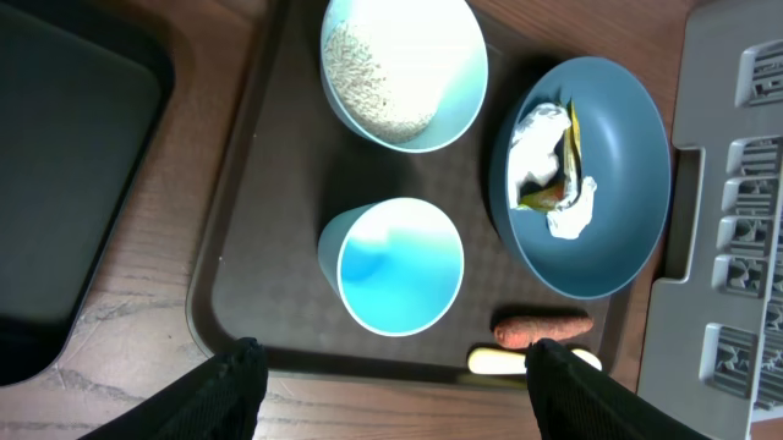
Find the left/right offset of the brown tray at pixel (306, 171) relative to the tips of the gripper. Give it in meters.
0.061 m left
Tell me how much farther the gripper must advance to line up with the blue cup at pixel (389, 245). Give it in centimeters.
18.6 cm
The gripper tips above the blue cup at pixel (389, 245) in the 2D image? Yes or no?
No
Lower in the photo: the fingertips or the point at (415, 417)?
The point at (415, 417)
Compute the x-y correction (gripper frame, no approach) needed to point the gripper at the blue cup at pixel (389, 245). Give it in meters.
0.003 m left, 0.074 m down
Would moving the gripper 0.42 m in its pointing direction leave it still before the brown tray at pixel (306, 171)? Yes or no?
No
